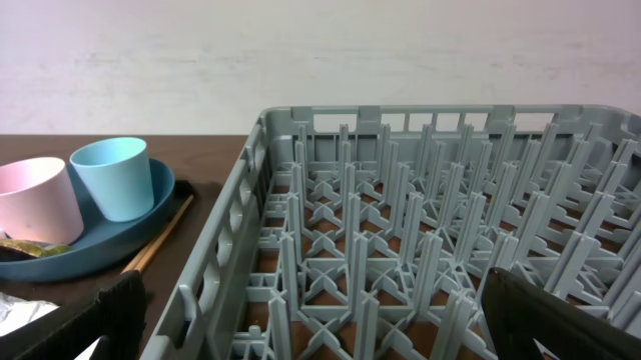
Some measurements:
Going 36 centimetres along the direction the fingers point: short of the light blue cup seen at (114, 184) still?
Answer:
nope
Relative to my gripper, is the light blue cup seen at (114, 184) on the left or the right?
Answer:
Going by the photo, left.
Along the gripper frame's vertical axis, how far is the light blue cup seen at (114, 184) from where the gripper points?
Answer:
Shift 7.8 centimetres down.
